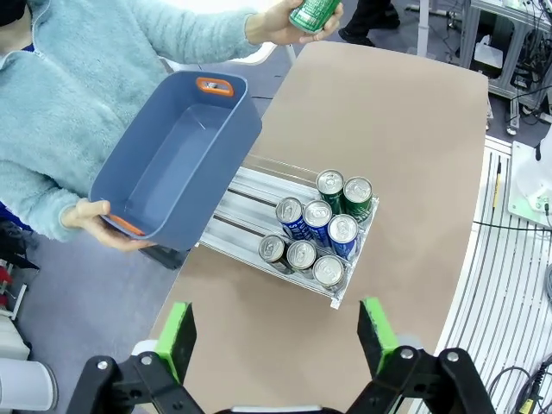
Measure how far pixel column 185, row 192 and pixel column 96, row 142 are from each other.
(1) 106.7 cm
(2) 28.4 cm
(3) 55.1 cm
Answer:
2
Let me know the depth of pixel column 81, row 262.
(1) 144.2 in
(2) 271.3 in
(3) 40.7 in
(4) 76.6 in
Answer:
4
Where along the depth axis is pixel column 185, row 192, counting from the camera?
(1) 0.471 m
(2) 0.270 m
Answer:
1
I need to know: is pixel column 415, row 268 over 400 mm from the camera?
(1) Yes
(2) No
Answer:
1
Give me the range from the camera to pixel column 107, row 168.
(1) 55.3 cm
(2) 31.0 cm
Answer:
1
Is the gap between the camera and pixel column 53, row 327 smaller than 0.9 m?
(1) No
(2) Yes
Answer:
1
